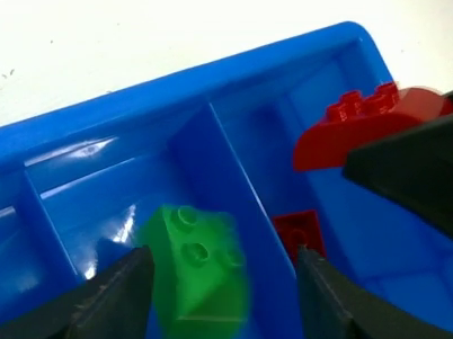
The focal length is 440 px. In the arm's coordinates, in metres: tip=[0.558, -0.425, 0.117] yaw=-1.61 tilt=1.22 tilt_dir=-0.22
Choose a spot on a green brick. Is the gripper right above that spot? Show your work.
Green brick: at (200, 276)
Where the gripper would land: (176, 277)
Error right in the image: about 0.011 m
Error up in the image: about 0.000 m
Image right, in the arm's axes = (cos(yaw), sin(yaw)) = (cos(-1.61), sin(-1.61)) = (-0.039, -0.999)
Image up, in the arm's axes = (-sin(yaw), cos(yaw)) = (0.999, -0.039)
Move = error right * image right + error up * image up = 0.011 * (-0.039, -0.999) + 0.000 * (0.999, -0.039) = (0.000, -0.011) m
Goal = tip + move = (0.558, -0.425) + (0.000, -0.011) = (0.558, -0.436) m
Length of the move = sqrt(0.000^2 + (-0.011)^2) = 0.011 m
Lined up (within 0.02 m)? 0.011 < 0.02, so yes
